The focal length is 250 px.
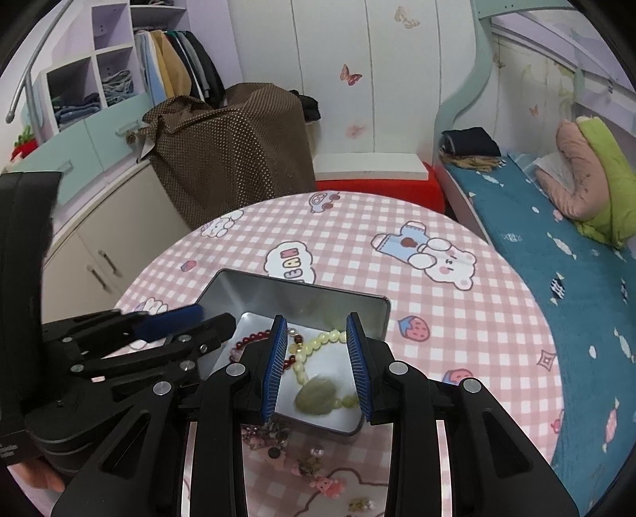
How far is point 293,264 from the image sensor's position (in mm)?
297

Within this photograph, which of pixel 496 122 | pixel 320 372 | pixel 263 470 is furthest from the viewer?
pixel 496 122

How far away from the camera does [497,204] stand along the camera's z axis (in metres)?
0.803

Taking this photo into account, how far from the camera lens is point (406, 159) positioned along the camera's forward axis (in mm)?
1261

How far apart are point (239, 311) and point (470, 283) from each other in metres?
0.252

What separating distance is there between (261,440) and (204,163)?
2.858ft

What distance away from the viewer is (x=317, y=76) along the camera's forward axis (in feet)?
3.592

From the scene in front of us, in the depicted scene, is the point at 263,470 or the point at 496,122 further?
the point at 496,122

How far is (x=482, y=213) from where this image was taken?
78.8cm

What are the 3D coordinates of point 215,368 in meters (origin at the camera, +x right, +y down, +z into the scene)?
(-0.093, 0.098, 0.205)

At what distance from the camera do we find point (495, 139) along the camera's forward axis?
3.593 feet

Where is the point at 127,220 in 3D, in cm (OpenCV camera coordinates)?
(-67.0, -15.7, 69.1)

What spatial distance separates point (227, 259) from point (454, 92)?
1.509 meters

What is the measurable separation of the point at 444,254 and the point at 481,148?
1.163 m

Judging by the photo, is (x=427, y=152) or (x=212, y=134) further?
(x=427, y=152)

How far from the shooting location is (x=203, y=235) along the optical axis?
374mm

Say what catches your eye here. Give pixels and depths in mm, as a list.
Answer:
- greenish stone pendant (316, 398): 176 mm

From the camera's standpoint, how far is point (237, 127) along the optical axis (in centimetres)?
65.7
